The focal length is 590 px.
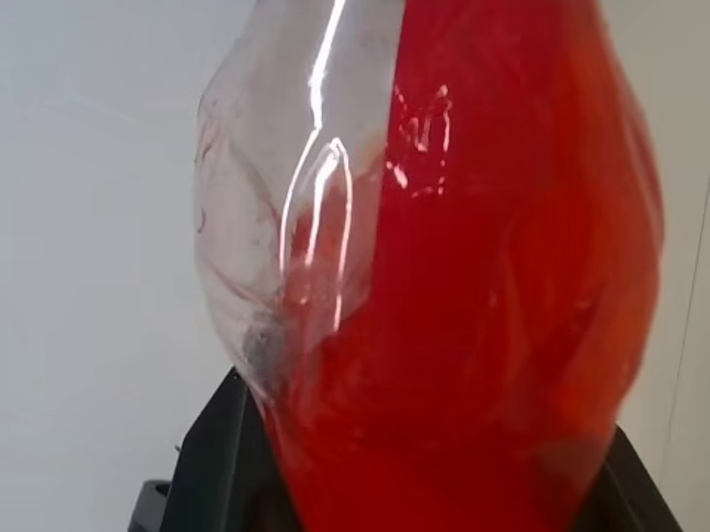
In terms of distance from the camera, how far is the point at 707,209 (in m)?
0.324

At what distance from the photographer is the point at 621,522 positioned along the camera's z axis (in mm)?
65

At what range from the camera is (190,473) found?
0.202 ft

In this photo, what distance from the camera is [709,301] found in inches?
11.74

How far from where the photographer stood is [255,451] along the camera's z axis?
6.4cm

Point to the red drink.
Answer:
[479,351]

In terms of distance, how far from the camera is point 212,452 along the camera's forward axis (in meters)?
0.063

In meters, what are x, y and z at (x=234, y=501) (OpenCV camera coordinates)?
(-0.012, 0.024, 0.059)

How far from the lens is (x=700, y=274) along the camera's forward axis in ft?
1.016

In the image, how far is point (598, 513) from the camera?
0.224ft
